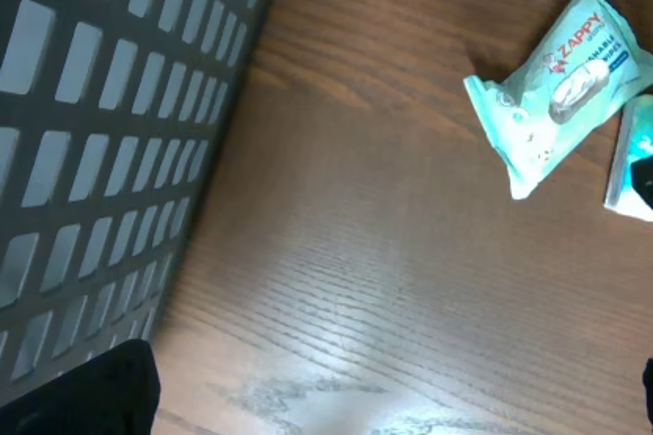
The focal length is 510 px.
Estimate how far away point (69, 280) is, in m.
0.210
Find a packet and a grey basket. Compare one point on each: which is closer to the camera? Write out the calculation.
Packet: pixel (589, 69), depth ≈ 29.8 cm
Grey basket: pixel (76, 10), depth ≈ 15.7 cm
Compare the depths: 15.7 < 29.8
Closer: grey basket
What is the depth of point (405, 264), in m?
0.349
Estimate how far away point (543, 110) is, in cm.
29.8
